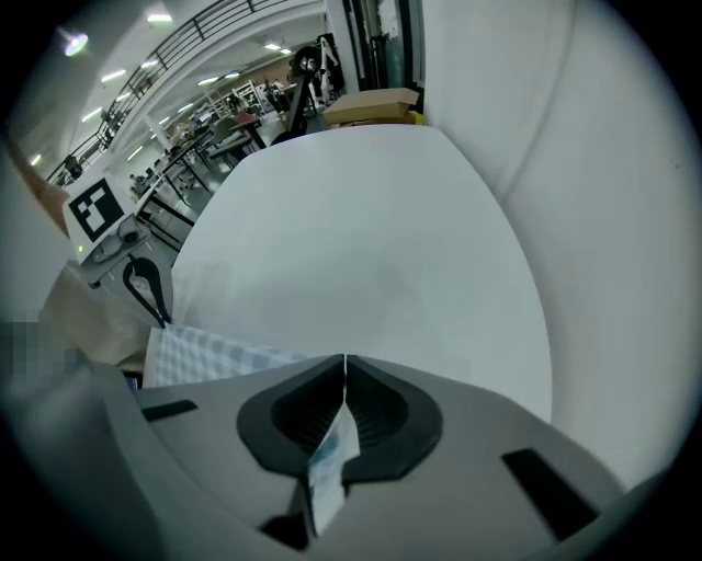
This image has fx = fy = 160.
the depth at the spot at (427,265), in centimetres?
About 17.5 centimeters

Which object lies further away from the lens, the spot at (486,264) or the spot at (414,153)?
The spot at (414,153)

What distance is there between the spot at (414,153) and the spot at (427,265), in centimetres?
About 26.4 centimeters

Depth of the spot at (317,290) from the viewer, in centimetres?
About 17.9 centimeters

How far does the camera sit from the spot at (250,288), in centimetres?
About 19.3 centimeters

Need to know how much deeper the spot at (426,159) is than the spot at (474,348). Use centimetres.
About 13.6 centimeters

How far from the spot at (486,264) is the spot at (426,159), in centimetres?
About 23.9 centimeters

